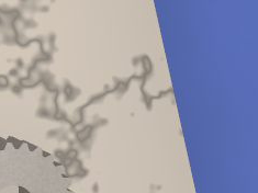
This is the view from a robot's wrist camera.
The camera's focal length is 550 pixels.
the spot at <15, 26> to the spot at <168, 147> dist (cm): 6
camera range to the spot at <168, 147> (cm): 18
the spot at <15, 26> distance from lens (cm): 16
